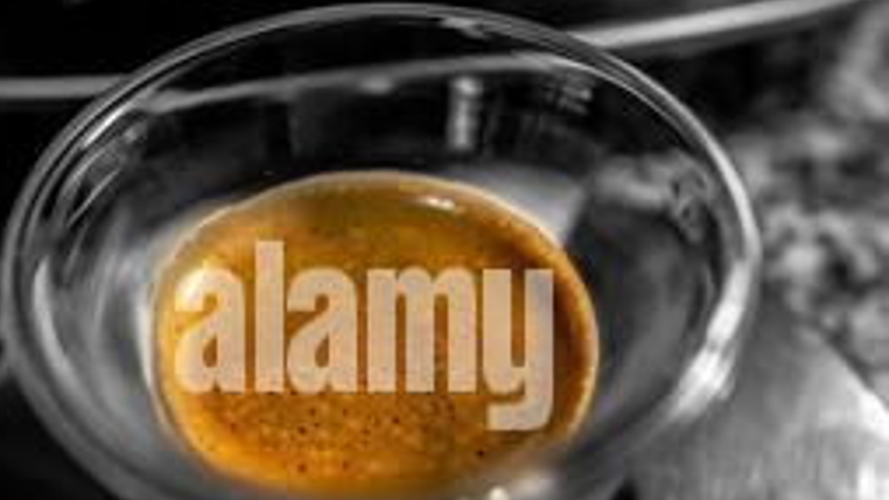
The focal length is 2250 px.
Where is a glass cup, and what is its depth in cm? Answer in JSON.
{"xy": [404, 117], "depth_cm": 24.8}
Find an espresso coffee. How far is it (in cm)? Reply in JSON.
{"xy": [369, 337], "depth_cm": 24.7}
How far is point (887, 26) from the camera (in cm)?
29.7
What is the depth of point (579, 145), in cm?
23.8
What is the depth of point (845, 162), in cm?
28.3
